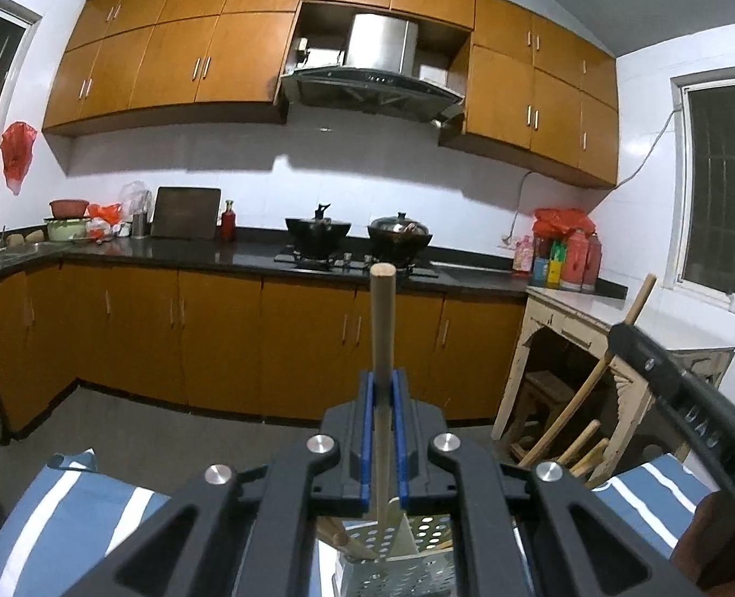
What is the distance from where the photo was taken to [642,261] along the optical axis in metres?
1.39

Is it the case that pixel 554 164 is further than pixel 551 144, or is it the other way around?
pixel 554 164

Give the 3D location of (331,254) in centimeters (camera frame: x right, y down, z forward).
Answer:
(-16.9, -20.6, 154.1)

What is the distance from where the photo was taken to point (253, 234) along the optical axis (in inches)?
68.84

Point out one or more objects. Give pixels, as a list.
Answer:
- blue-and-white striped worktop [76,519]

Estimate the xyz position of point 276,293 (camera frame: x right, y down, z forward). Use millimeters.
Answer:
(-368, -21, 1300)

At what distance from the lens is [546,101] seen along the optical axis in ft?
4.56

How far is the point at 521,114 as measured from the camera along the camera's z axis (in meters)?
1.40

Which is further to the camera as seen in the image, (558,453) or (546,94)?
(546,94)

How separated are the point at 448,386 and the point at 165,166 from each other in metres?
2.00

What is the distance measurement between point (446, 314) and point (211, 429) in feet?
3.96

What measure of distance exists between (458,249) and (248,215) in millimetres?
1242

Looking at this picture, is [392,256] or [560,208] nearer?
[392,256]

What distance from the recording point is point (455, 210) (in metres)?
1.86

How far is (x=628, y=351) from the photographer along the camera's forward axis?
0.13 m

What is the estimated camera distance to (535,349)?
1.44 m

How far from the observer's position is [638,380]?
0.70m

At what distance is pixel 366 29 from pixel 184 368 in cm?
186.3
